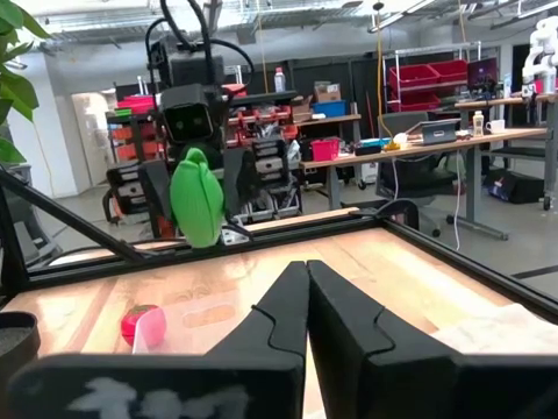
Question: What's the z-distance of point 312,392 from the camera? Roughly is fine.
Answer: 1 ft

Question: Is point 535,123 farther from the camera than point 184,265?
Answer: Yes

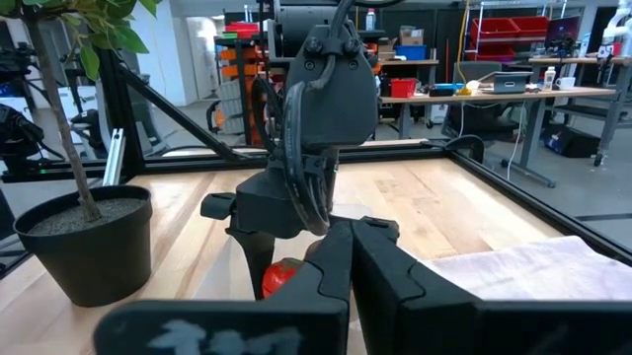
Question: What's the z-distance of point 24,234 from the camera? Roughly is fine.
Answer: 1 ft

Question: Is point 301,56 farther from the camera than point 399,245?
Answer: No

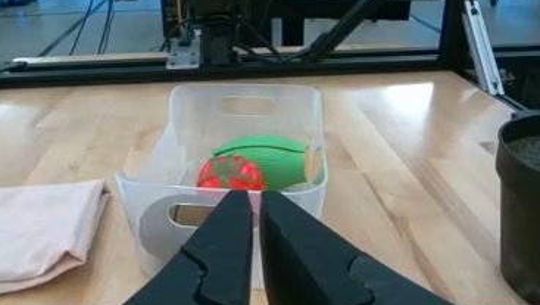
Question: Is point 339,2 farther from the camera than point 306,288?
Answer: Yes

